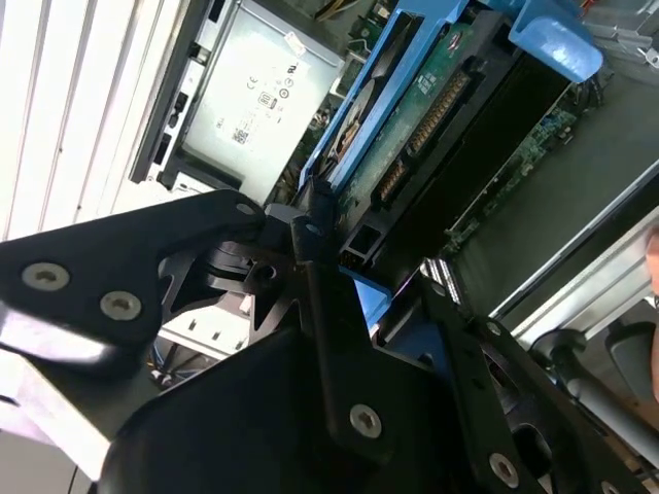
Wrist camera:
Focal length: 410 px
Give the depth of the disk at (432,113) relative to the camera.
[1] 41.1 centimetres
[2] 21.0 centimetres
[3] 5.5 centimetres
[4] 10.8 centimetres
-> [4] 10.8 centimetres
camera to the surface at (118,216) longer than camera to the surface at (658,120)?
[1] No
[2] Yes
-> [1] No
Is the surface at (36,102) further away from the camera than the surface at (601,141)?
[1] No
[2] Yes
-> [2] Yes
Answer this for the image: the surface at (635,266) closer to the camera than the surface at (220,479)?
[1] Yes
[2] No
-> [2] No
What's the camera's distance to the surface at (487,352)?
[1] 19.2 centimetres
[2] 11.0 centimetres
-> [2] 11.0 centimetres
